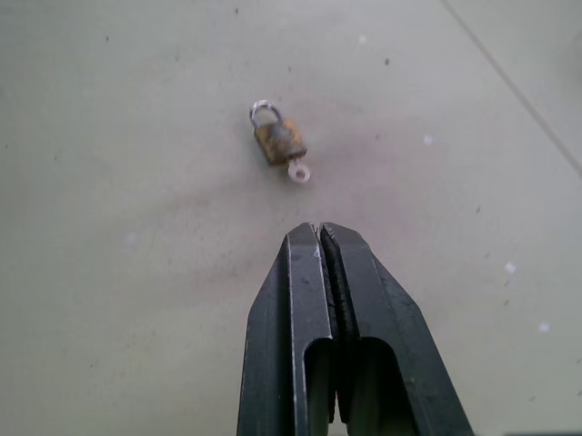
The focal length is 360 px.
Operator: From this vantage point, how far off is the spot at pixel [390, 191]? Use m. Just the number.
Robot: 0.221
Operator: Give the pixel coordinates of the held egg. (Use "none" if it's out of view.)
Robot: none
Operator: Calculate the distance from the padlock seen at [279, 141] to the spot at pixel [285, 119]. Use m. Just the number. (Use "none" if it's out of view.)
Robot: 0.025
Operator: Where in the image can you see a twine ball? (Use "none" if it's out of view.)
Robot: none
